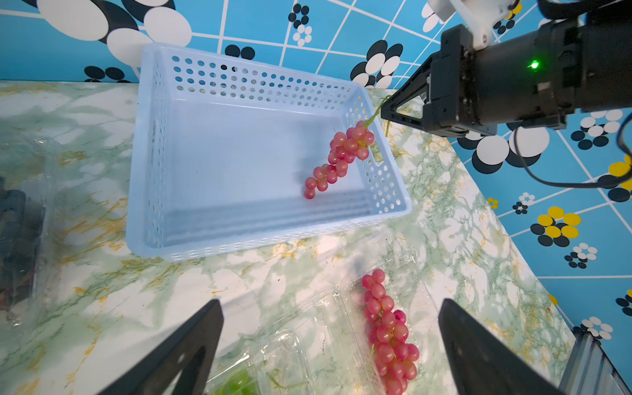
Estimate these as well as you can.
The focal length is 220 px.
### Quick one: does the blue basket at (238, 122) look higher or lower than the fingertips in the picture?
In the picture, the blue basket at (238, 122) appears higher than the fingertips.

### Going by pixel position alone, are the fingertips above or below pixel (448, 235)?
In the picture, the fingertips are below pixel (448, 235).

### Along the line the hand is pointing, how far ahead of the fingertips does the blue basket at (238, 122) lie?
It's 31.9 centimetres.

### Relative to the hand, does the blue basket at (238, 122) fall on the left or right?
Should be left.

